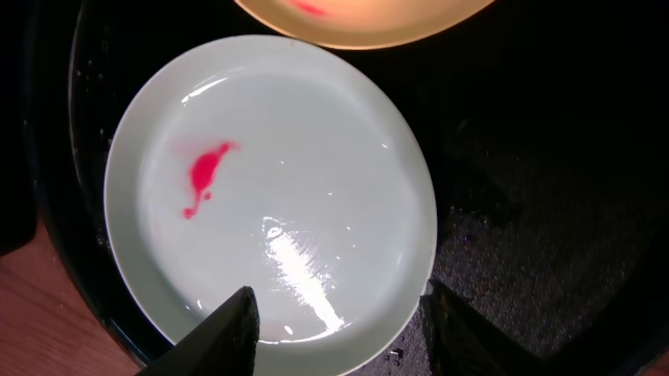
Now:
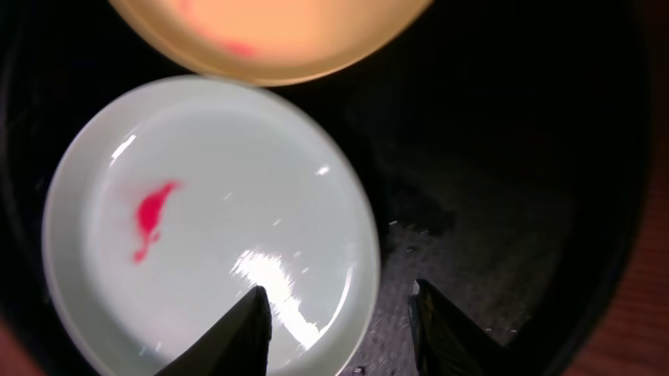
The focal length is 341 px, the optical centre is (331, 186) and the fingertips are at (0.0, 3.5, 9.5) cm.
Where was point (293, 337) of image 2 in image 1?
[318, 317]
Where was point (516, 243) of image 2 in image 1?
[587, 244]
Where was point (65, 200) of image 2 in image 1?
[125, 150]
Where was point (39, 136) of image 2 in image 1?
[107, 83]
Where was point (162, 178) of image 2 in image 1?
[220, 138]
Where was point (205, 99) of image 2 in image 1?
[273, 59]
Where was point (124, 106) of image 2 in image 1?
[194, 58]
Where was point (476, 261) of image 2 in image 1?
[538, 258]
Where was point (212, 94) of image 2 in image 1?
[282, 56]
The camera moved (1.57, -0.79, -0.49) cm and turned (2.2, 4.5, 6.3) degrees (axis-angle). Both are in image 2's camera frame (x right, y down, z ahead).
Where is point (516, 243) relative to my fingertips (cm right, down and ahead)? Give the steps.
Same point in image 1: (587, 244)
Lens distortion: small
Without the rotation = (587, 244) rotated by (-2.2, -4.5, -6.3) degrees = (554, 228)
Parallax in x = 554 - 516 = 38 px
Pixels from centre = 554 - 331 = 223 px
Depth = (focal length * move right - pixels from centre * move ahead) / parallax = (341 * 1.57 - 223 * (-0.49)) / 38 = (535.37 - (-109.27)) / 38 = 644.64 / 38 = 17.0 cm
Right of the camera ≈ 9.4 cm
Down from the camera ≈ 2.9 cm
From the fingertips = (right, down, depth) - fingertips = (9.4, 2.9, 17.0) - (0.0, 3.5, 9.5) = (9.4, -0.6, 7.5) cm
Between the fingers? no
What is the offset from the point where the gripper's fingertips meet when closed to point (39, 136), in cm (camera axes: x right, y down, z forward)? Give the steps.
Same point in image 1: (107, 83)
Lens distortion: small
Without the rotation = (107, 83) rotated by (-2.2, -4.5, -6.3) degrees = (59, 119)
Parallax in x = 59 - 39 = 20 px
Pixels from centre = 59 - 331 = -272 px
Depth = (focal length * move right - pixels from centre * move ahead) / parallax = (341 * 1.57 - (-272) * (-0.49)) / 20 = (535.37 - 133.28) / 20 = 402.09 / 20 = 20.1 cm
Right of the camera ≈ -17.5 cm
Down from the camera ≈ -3.0 cm
From the fingertips = (right, down, depth) - fingertips = (-17.5, -3.0, 20.1) - (0.0, 3.5, 9.5) = (-17.5, -6.5, 10.6) cm
Between the fingers? no
